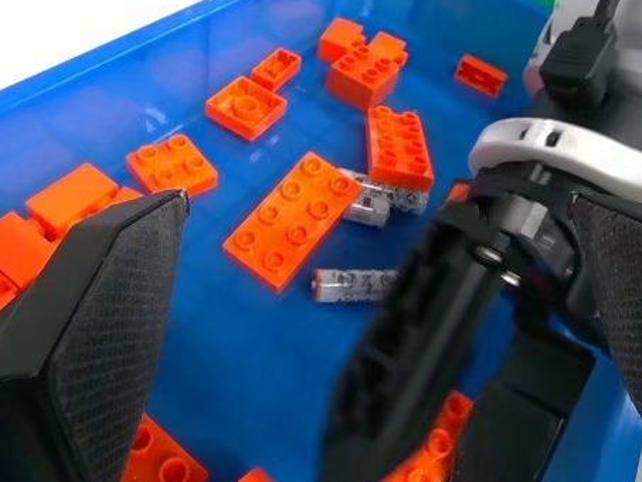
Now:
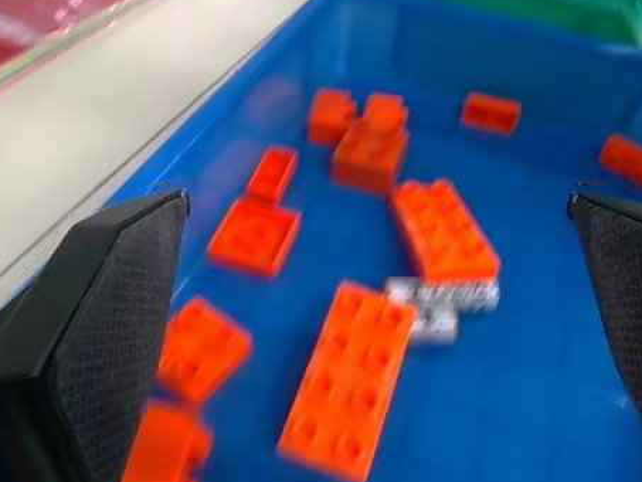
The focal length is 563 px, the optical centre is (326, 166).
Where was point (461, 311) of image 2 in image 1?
[394, 206]
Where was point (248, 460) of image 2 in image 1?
[191, 250]
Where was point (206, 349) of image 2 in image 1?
[182, 167]
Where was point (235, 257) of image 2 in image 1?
[226, 116]
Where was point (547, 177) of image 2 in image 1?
hidden
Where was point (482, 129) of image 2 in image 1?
[469, 88]
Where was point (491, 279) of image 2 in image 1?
[423, 192]
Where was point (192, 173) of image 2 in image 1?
[209, 37]
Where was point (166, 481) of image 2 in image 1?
hidden
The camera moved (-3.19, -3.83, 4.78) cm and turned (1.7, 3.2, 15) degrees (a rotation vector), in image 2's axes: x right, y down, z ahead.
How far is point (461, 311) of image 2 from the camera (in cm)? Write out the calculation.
In image 1: (394, 206)
Lens distortion: small
With the camera's turn undone = (394, 206) rotated by (-1.7, -3.2, -15) degrees = (373, 208)
Disparity in y = 208 - 311 = -103 px
Pixels from centre = 208 - 166 = 42 px
Depth = (focal length × move down - pixels from centre × move ahead) / disparity = (563 × (-3.83) - 42 × 4.78) / (-103) = (-2156.29 - 200.76) / (-103) = -2357.05 / (-103) = 22.9 cm
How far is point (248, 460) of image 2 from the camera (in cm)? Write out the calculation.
In image 1: (191, 250)
Lens distortion: small
With the camera's turn undone = (191, 250) rotated by (-1.7, -3.2, -15) degrees = (186, 305)
Disparity in y = 305 - 460 = -155 px
Pixels from centre = 305 - 166 = 139 px
Depth = (focal length × move down - pixels from centre × move ahead) / disparity = (563 × (-3.83) - 139 × 4.78) / (-155) = (-2156.29 - 664.42) / (-155) = -2820.71 / (-155) = 18.2 cm
